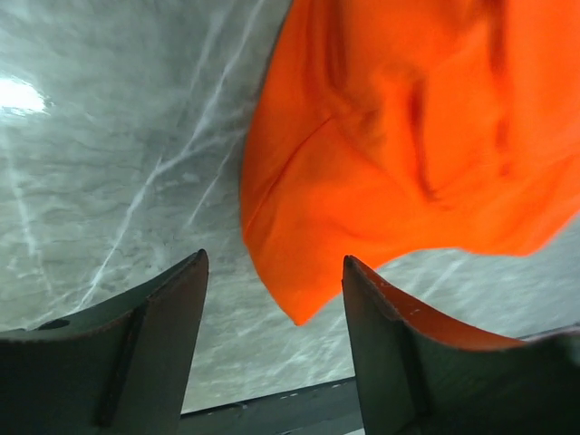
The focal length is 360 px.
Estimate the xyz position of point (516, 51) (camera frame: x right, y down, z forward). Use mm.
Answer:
(120, -89, 185)

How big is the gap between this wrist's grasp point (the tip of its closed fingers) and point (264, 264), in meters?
0.06

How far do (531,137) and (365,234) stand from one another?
126 millimetres

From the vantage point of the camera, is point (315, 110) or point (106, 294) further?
point (106, 294)

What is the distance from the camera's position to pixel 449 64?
17.5 centimetres

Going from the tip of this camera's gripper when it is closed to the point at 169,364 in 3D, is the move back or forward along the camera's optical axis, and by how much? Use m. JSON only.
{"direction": "back", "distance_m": 0.045}

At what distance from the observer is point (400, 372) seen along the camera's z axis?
7.4cm

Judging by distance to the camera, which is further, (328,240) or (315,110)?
(328,240)

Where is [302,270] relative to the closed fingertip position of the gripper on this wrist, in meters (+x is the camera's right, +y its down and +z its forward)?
(0.014, 0.013, 0.065)

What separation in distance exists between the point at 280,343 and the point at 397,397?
23.0 centimetres

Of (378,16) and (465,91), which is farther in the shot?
(465,91)

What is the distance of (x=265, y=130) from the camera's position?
0.573 ft

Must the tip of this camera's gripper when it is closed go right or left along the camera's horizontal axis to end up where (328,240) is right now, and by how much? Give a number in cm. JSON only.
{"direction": "right", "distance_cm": 3.0}

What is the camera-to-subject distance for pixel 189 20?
0.14m

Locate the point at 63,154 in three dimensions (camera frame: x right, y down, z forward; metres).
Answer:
(-0.096, -0.028, 0.150)

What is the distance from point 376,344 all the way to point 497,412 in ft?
0.16

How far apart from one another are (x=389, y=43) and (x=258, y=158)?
0.262 ft

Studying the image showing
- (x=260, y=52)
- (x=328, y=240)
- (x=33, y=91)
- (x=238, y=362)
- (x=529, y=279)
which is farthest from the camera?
(x=529, y=279)

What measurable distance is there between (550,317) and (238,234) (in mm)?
588

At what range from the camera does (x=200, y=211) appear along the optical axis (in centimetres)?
19.3

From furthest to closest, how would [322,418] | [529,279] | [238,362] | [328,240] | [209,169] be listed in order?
[529,279]
[322,418]
[238,362]
[328,240]
[209,169]

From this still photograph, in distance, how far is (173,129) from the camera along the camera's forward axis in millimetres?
163

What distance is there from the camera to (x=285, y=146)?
7.09 inches

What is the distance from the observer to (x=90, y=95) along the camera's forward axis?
14.2 centimetres

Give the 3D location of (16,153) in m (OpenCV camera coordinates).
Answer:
(-0.111, -0.027, 0.143)

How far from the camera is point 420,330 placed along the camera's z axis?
7.4cm

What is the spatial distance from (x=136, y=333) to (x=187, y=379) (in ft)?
0.17
